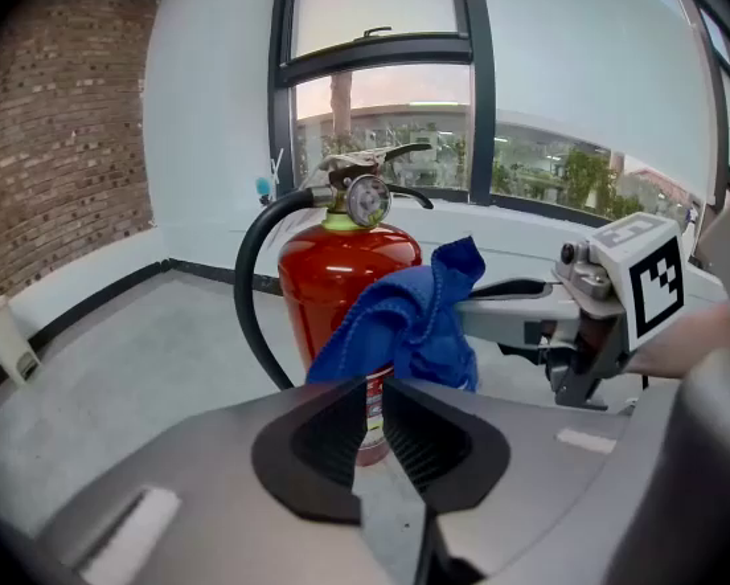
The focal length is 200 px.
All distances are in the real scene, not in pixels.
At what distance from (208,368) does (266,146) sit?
96.6cm

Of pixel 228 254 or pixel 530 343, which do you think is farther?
pixel 228 254

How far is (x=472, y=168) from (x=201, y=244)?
4.483ft

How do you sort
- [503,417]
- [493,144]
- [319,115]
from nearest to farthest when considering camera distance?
[503,417] → [493,144] → [319,115]

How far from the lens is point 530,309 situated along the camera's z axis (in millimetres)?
115

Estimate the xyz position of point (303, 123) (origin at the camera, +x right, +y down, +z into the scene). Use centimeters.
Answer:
(-32.1, -85.3, 80.1)

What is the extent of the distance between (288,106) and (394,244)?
3.816 feet

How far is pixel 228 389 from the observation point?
1.503 ft

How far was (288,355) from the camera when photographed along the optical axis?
22.72 inches

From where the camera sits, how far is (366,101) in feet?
2.20

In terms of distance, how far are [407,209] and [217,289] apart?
102.0cm

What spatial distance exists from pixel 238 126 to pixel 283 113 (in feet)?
0.88

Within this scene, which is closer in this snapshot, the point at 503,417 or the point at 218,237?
the point at 503,417

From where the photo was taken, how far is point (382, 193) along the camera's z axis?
0.14 meters

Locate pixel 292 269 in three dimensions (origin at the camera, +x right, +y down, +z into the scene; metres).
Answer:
(-0.051, -0.016, 0.138)

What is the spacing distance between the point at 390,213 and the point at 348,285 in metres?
0.48

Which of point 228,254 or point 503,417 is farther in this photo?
point 228,254

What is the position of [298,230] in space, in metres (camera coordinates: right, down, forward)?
(-0.239, -0.218, 0.675)

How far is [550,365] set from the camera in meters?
0.13

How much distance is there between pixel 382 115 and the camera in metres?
0.69

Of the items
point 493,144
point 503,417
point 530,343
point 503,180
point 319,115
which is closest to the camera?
point 503,417

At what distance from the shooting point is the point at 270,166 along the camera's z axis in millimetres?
826

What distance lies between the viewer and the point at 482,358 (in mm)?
541
